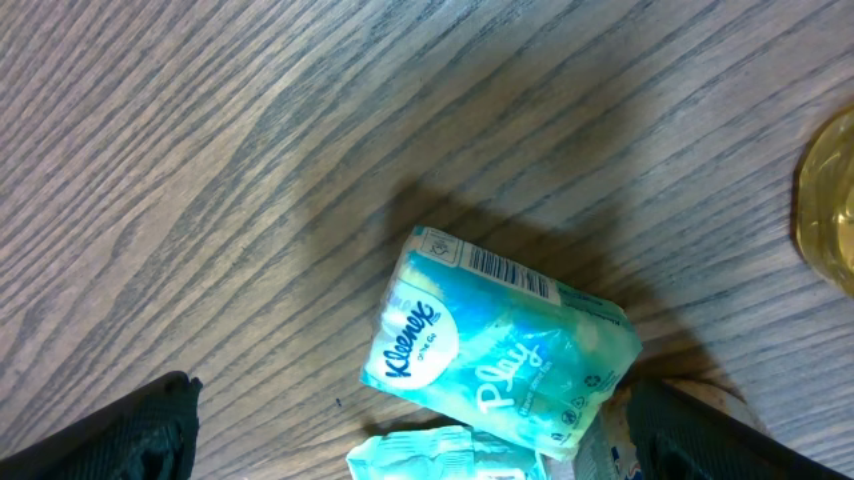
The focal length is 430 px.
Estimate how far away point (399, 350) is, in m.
0.13
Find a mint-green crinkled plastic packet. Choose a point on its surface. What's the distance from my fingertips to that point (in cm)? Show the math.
Where the fingertips would meet: at (422, 397), depth ≈ 9.5 cm
Mint-green crinkled plastic packet: at (502, 348), depth ≈ 12.7 cm
Forward = object depth - fingertip depth = 12.7 - 9.5 = 3.2 cm
Right of the fingertips ≈ 2.3 cm
Down from the fingertips ≈ -0.2 cm
Total distance = √(forward² + right² + down²) = √(3.2² + 2.3² + (-0.2)²) = 3.9 cm
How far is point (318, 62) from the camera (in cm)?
13.1
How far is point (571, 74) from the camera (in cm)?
12.1
